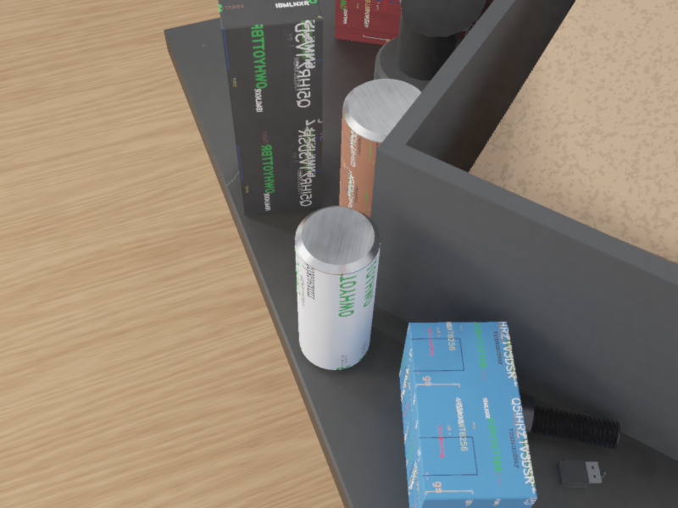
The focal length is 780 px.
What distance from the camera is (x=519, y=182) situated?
20.10 inches

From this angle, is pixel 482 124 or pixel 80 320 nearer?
pixel 482 124

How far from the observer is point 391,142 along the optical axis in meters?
0.475

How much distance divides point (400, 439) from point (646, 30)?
1.068ft

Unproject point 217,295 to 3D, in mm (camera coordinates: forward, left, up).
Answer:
(1476, 231, -80)

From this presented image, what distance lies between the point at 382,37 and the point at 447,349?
15.54 inches

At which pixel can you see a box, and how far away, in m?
[275,100], 0.555 m

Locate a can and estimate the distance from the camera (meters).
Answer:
(336,284), 0.475 meters

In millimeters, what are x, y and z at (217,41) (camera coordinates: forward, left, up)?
(784, 123, 215)

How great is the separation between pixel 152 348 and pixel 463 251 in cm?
101.7

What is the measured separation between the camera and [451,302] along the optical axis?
0.547m

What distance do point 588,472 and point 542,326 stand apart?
107 mm

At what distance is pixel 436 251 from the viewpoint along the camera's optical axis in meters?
0.513

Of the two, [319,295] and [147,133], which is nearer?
[319,295]

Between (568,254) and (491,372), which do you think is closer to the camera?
(568,254)

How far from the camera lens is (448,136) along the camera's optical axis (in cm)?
56.5

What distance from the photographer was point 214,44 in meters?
0.782

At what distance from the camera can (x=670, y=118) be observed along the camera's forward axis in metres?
0.490

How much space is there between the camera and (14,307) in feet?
4.762
